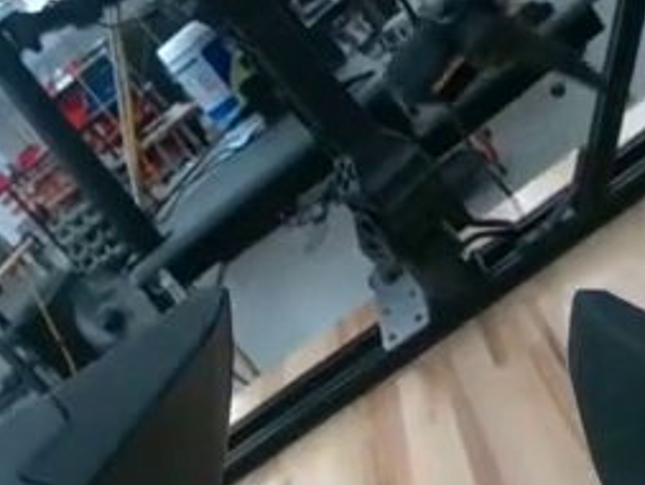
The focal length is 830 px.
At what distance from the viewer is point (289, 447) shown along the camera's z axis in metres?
0.781

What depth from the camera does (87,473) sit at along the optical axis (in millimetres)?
63

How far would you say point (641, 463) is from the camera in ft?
0.291

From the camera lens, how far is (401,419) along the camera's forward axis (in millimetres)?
688

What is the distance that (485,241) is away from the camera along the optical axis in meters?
0.752

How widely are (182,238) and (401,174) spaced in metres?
0.476

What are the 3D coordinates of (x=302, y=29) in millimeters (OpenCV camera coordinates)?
(-17, -172, 655)

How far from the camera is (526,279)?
28.63 inches

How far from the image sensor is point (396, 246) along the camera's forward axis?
0.718 m

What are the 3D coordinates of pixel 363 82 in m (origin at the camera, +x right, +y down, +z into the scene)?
(0.034, -0.135, 0.687)

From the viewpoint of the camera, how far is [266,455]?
0.787 m

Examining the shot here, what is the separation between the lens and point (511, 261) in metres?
0.728

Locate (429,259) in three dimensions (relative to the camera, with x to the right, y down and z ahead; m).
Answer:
(0.092, 0.013, 0.716)
